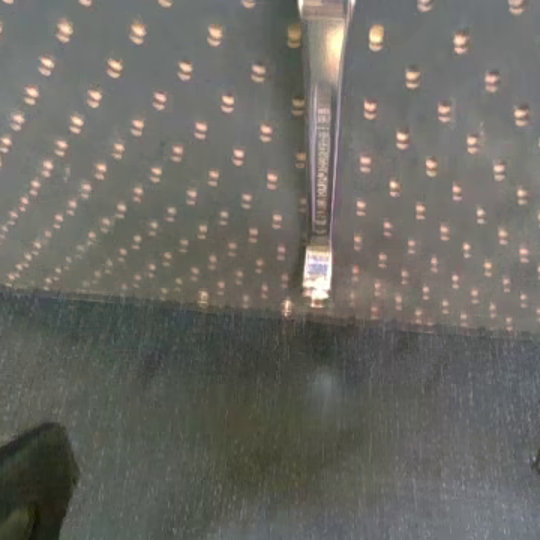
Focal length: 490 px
Q1. how far forward along the gripper's pointing direction is the wrench @ (x=321, y=135) relative to the finger tips
(Unit: centimetres)
A1. 11.9

Q2. am I lined up on the wrench @ (x=321, y=135) to within 2 cm
Yes or no?
A2. no

